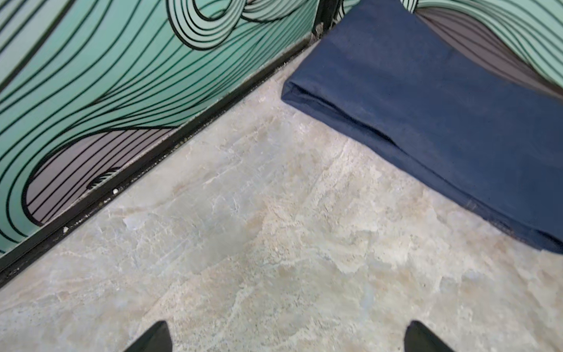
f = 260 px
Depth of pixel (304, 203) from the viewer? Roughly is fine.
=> 10 inches
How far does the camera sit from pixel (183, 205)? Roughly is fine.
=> 9 inches
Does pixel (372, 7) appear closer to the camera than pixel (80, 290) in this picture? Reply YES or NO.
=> NO
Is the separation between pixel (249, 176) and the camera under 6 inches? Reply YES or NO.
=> NO
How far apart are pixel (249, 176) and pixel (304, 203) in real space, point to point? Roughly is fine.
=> 2 inches
